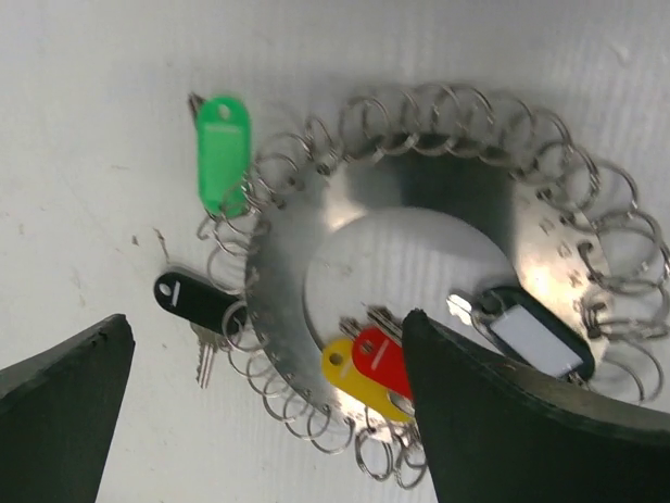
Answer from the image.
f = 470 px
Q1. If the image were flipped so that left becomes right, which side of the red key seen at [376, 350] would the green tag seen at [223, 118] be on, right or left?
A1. Right

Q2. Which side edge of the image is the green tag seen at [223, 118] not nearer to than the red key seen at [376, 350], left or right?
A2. Right

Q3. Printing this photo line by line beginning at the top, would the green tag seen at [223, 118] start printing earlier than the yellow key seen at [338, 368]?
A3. Yes

